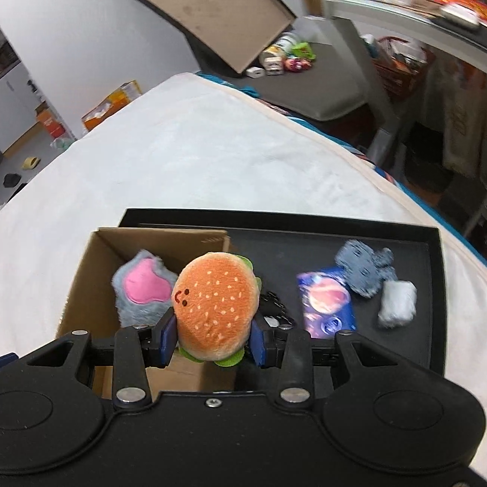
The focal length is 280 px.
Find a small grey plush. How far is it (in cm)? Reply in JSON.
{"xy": [142, 283], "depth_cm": 25.8}
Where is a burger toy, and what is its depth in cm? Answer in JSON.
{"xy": [215, 291], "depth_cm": 12.4}
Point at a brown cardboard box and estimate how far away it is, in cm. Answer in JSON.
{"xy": [90, 310], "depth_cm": 28.1}
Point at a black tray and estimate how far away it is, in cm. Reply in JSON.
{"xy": [284, 245], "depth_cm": 32.5}
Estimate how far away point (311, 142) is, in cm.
38.9
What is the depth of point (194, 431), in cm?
4.6
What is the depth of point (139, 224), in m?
0.407
